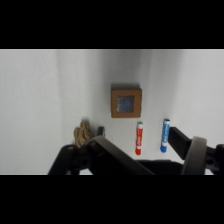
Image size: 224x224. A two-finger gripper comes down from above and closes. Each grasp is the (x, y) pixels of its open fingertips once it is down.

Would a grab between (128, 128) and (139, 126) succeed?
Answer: No

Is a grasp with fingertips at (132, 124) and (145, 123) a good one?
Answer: No

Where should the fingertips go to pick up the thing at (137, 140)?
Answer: [[133, 139], [144, 139]]

